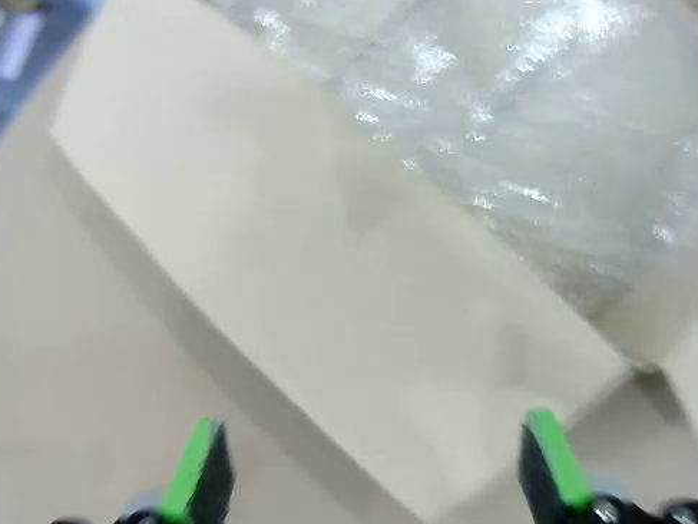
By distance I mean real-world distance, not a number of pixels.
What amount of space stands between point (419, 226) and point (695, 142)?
20.0cm

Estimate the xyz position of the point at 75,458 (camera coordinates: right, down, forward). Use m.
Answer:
(-0.201, 0.141, 0.324)

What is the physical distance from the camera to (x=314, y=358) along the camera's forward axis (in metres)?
0.246

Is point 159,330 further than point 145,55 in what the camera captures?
Yes

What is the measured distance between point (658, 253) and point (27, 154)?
0.450 m

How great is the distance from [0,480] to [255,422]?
24.7 centimetres

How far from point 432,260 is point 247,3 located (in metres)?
0.228

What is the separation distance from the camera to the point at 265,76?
228mm

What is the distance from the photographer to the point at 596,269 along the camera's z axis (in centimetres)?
26.5

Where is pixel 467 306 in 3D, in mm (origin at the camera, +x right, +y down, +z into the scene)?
(49, 18, 209)

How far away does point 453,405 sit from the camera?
0.221 m

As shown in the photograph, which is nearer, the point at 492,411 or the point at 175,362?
the point at 492,411

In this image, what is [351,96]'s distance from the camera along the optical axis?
30.2cm

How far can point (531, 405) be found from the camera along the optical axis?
20.5 centimetres

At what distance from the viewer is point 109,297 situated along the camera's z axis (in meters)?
0.332

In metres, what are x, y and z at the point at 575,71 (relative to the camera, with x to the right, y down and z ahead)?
(0.136, -0.117, 0.281)

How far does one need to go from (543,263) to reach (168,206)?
0.677ft

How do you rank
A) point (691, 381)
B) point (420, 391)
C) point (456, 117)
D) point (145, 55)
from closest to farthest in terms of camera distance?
point (691, 381), point (420, 391), point (145, 55), point (456, 117)

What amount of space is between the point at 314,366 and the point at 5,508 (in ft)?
1.062

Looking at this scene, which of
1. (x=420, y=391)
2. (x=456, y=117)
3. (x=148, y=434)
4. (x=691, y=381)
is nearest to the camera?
(x=691, y=381)

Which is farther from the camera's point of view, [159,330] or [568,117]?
[159,330]

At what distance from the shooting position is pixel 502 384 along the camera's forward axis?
209 millimetres

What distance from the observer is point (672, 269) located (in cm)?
22.2
